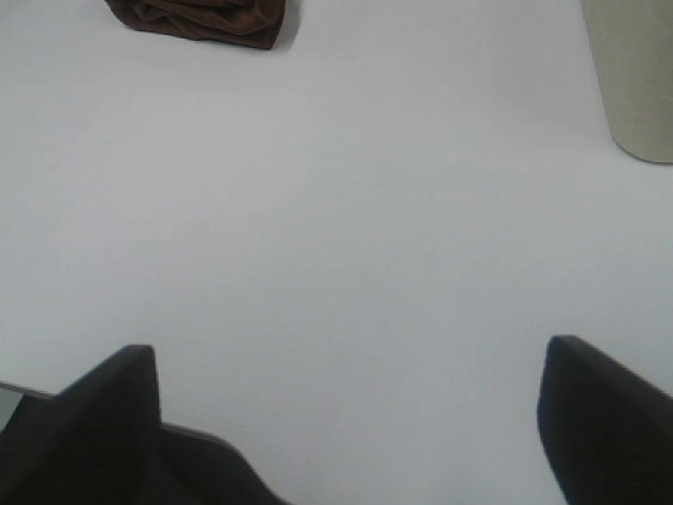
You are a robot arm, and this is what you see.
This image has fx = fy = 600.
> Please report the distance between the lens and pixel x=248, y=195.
It's 44 centimetres away.
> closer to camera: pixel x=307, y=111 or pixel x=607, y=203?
The nearer one is pixel x=607, y=203.
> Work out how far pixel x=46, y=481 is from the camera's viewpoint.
The depth is 8 centimetres.
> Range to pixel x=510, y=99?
Maybe 47 centimetres.
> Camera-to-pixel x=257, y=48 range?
It's roughly 52 centimetres from the lens.
